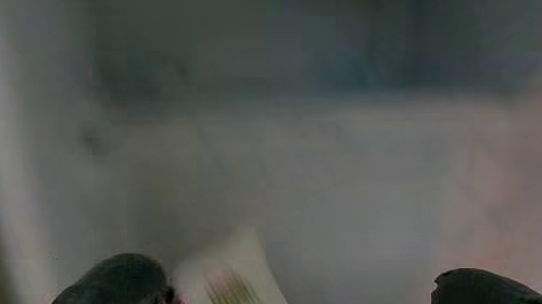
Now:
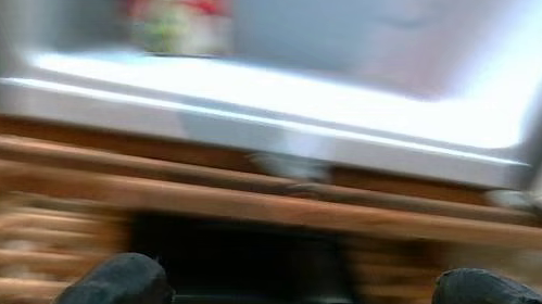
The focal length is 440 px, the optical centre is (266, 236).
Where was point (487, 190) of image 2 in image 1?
out of view
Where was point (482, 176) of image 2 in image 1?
out of view
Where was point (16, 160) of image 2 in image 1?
out of view
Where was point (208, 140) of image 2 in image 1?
out of view
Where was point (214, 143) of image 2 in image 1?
out of view
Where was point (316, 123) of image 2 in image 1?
out of view
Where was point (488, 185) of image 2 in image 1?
out of view
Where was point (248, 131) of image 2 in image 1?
out of view
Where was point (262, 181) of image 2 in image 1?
out of view
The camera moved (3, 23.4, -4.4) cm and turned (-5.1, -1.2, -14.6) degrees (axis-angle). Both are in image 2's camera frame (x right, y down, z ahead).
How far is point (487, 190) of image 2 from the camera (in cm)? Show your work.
In image 1: out of view, so can't triangulate
Depth by eye ≈ 35.2 cm
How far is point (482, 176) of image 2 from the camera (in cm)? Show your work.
In image 1: out of view, so can't triangulate
Depth by eye ≈ 34.3 cm
